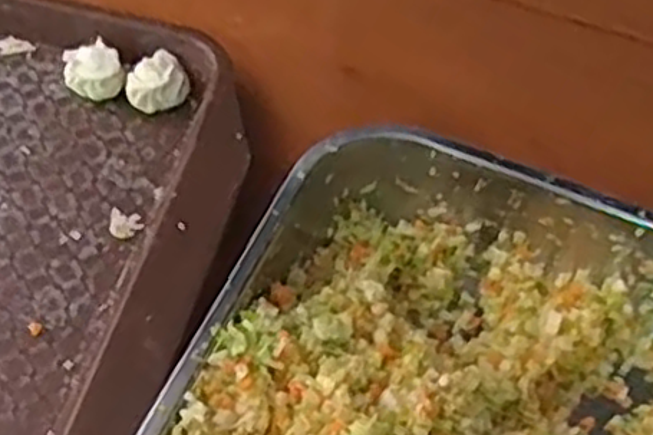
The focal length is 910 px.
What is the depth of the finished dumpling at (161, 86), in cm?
37.9
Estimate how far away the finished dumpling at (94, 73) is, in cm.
38.7
